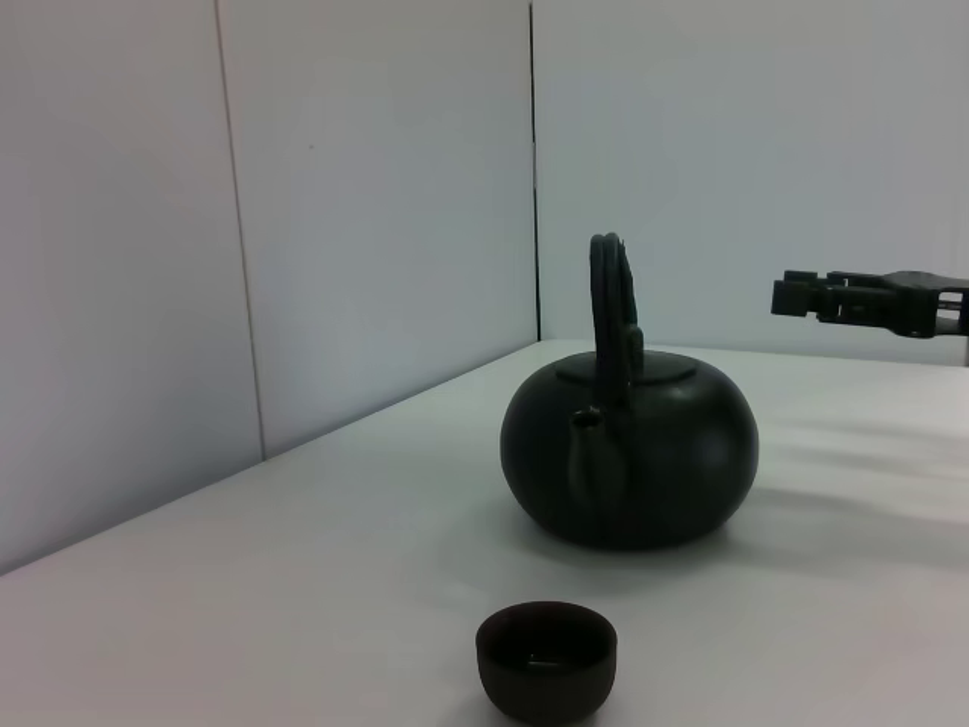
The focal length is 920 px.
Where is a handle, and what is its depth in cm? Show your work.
Position in the image: (613, 299)
Endpoints: (613, 233), (620, 404)
Size in the image = √((620 − 613)² + (404 − 233)²) = 171 px
Actual size ≈ 8.5 cm
Depth = focal length × actual size / size in the image = 920 × 8.5 / 171 = 45.7 cm
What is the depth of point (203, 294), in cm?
59.9
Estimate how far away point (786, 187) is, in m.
0.838
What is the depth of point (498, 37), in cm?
86.3
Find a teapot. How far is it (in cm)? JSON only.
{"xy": [630, 443], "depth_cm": 43.3}
